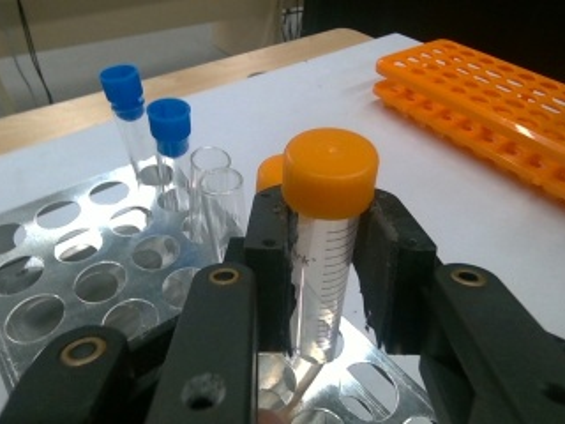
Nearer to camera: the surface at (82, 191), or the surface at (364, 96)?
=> Comparing the surface at (82, 191) and the surface at (364, 96), the smaller distance from the camera belongs to the surface at (82, 191).
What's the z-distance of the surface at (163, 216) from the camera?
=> The camera sees the surface at (163, 216) at a depth of 172mm.
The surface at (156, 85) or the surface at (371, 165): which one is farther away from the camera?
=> Comparing the surface at (156, 85) with the surface at (371, 165), the object at greater depth is the surface at (156, 85).
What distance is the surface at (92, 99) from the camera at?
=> The scene depth at the surface at (92, 99) is 427mm.
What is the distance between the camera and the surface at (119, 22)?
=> In camera coordinates, the surface at (119, 22) has a depth of 1383mm.
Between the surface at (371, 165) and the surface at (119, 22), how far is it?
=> A straight line from the surface at (119, 22) to the surface at (371, 165) would be 1585mm long.
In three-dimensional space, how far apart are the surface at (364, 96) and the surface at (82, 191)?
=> Straight-line distance, the surface at (364, 96) to the surface at (82, 191): 336mm.
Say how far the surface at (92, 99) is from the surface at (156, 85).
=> The Euclidean distance from the surface at (92, 99) to the surface at (156, 85) measures 74mm.
